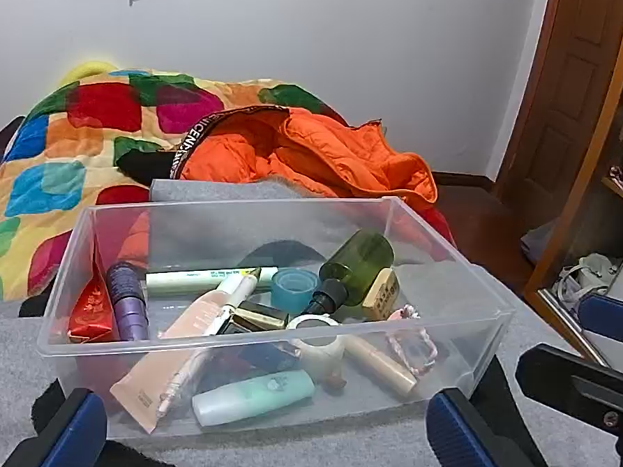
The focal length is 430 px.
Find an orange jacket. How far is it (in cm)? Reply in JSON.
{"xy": [303, 147], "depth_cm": 54.4}
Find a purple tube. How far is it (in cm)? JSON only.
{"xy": [125, 292], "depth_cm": 29.1}
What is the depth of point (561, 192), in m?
1.830
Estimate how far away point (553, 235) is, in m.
1.301
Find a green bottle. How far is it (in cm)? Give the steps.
Pixel: (365, 251)
Opposite edges: (338, 249), (375, 279)
Span in pixels = sqrt((375 - 338)^2 + (279 - 249)^2) = 48 px
Real span: about 3.6 cm
Distance = focal length * real span / span in pixels = 430 * 3.6 / 48 = 32.2 cm
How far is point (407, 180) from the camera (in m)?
0.659
